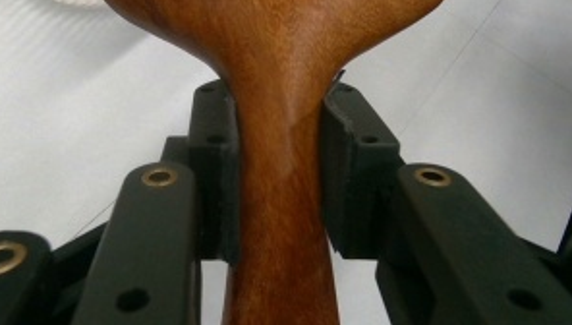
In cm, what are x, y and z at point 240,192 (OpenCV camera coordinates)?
(-1.0, 0.6, 9.0)

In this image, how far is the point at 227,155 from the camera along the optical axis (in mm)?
79

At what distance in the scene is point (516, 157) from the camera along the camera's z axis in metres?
0.285

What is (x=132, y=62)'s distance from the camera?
0.802ft

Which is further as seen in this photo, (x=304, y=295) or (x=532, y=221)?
(x=532, y=221)

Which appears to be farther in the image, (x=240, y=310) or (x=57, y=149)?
(x=57, y=149)

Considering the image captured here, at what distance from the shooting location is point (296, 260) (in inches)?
3.40

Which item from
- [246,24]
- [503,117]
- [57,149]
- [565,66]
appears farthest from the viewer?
[565,66]

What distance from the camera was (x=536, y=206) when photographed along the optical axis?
27.0 centimetres

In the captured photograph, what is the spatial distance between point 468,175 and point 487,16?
0.157m

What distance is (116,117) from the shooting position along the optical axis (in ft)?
0.740

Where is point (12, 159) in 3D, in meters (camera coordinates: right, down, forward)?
(-0.139, -0.001, 0.200)

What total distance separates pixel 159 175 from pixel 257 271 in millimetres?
28

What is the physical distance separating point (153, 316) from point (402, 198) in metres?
0.047

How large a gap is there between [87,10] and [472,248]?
0.268 metres

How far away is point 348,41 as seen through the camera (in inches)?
3.59

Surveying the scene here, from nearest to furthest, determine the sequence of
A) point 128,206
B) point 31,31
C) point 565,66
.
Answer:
1. point 128,206
2. point 31,31
3. point 565,66

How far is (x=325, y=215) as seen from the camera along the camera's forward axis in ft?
0.301

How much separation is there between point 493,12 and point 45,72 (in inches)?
13.25

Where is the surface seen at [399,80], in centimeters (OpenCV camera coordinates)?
(7.6, -5.6, 29.1)

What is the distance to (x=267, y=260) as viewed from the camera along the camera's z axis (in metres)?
0.086

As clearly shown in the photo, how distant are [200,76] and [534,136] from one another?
226 millimetres

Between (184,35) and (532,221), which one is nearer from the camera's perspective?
(184,35)
